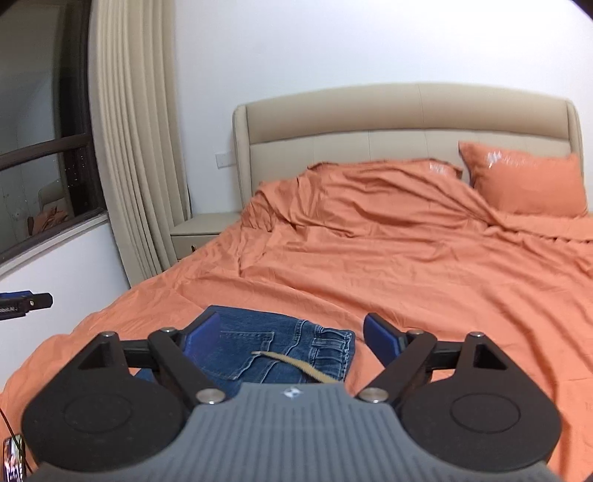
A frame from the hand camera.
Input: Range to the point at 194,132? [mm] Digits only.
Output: 1558
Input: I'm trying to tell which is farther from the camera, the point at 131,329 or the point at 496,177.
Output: point at 496,177
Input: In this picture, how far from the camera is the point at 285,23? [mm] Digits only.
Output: 1112
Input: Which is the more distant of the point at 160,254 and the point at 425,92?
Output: point at 160,254
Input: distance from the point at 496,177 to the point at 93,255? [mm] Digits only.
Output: 1845
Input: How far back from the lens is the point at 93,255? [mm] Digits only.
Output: 1149
